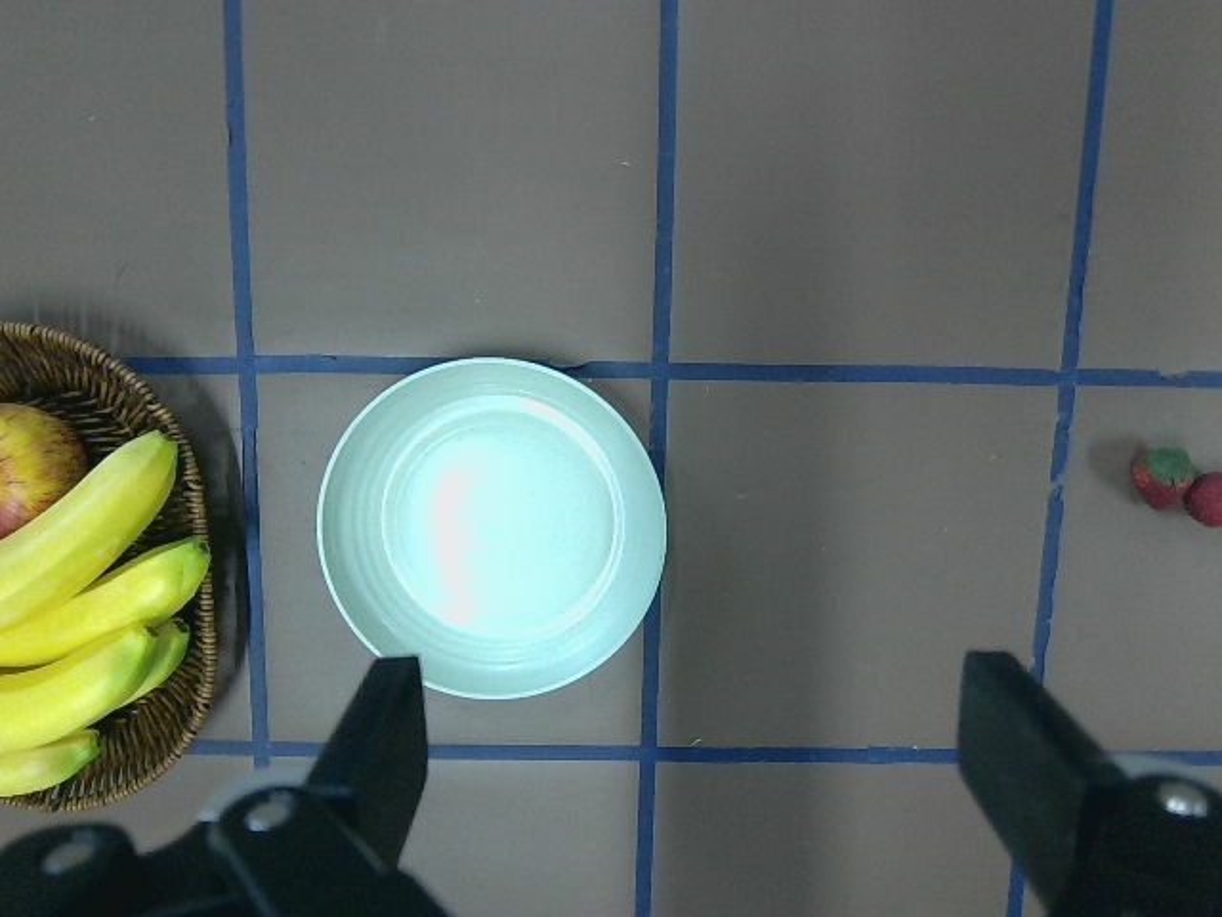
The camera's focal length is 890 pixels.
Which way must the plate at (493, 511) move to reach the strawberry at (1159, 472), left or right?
right
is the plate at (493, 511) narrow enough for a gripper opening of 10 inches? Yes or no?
Yes
